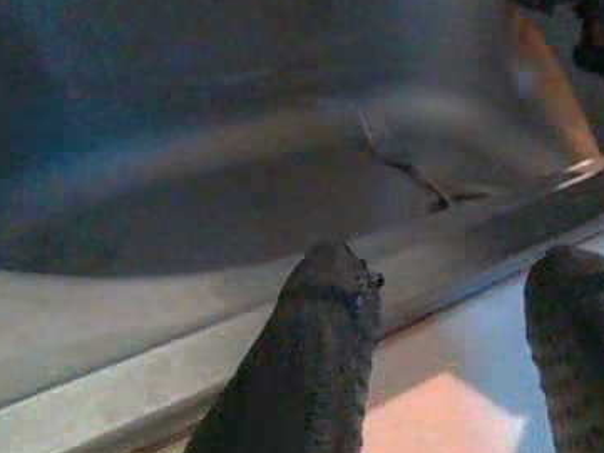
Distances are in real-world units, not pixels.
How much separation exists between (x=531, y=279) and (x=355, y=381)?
3.6 centimetres

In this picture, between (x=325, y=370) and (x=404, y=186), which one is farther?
(x=404, y=186)

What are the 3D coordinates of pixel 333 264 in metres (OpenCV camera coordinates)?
(0.004, 0.005, 0.091)

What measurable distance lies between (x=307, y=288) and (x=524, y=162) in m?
0.493

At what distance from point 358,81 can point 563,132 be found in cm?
17.5

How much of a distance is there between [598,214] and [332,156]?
0.383 metres

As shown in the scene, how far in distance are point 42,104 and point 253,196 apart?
0.486 feet

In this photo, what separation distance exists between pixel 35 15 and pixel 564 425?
433 millimetres

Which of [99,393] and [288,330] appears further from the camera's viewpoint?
[99,393]

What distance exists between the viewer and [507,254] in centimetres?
15.6

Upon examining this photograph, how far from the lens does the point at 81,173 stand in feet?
1.585

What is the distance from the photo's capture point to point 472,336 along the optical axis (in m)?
0.140

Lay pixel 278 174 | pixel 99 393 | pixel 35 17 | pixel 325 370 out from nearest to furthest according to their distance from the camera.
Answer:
1. pixel 325 370
2. pixel 99 393
3. pixel 35 17
4. pixel 278 174

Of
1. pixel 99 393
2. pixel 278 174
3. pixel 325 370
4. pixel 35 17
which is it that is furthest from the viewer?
pixel 278 174

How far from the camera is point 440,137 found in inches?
22.61

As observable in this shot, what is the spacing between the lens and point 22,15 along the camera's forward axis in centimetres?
42.9

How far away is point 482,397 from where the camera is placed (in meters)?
0.128

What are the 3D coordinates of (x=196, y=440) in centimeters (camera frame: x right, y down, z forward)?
(-1.0, 2.1, 6.7)

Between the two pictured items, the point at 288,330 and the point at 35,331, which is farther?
the point at 35,331

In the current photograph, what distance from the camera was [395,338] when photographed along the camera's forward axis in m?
0.140

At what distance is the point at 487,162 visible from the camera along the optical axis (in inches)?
21.79

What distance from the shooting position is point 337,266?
90 mm

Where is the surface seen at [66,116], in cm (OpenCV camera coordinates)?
(-15.4, -7.3, 46.6)
